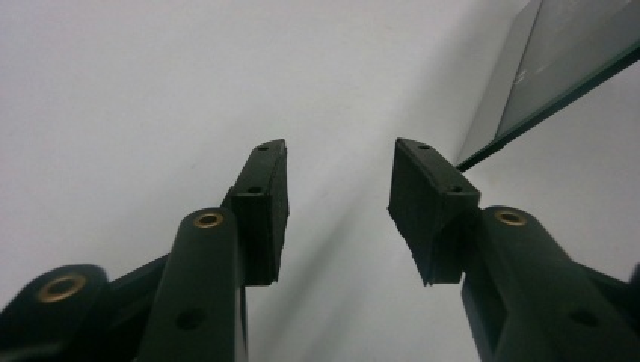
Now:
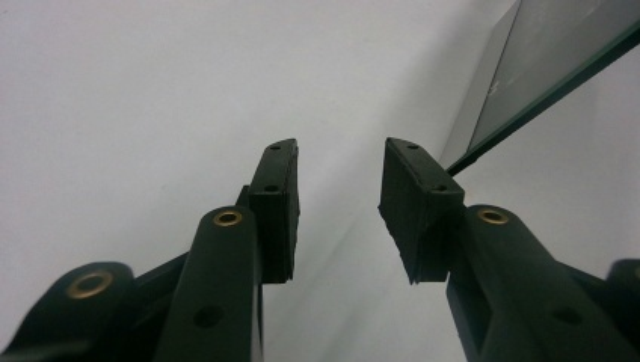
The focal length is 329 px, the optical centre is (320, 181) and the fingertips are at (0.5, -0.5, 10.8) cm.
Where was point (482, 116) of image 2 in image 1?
[509, 105]
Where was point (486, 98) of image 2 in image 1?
[513, 87]
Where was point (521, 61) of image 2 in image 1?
[549, 50]
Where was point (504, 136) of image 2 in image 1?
[532, 125]
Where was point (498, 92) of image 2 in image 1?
[526, 81]
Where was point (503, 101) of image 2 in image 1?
[531, 90]
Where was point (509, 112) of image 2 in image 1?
[537, 101]
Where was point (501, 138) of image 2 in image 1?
[529, 126]
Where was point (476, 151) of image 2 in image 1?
[503, 139]
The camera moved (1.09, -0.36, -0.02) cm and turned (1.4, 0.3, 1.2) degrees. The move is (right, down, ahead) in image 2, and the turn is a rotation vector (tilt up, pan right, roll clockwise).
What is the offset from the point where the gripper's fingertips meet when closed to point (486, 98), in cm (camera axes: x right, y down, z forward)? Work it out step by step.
In image 1: (513, 87)
Lens distortion: small
Without the rotation = (513, 87) rotated by (-1.4, -0.3, -1.2) degrees = (507, 92)
Parallax in x = 507 - 486 = 21 px
Pixels from centre = 507 - 320 = 187 px
Depth = (focal length × move right - pixels from centre × move ahead) / parallax = (329 × 1.09 - 187 × (-0.02)) / 21 = (358.61 - (-3.74)) / 21 = 362.35 / 21 = 17.3 cm
Right of the camera = (x - centre x) × depth / focal length = (486 - 320) × 17.3 / 329 = 8.7 cm
Down from the camera = (y - centre y) × depth / focal length = (98 - 181) × 17.3 / 329 = -4.4 cm
Offset = (right, down, depth) - fingertips = (8.7, -4.4, 17.3) - (0.5, -0.5, 10.8) = (8.2, -3.9, 6.5) cm
Is that point where the fingertips would close? no
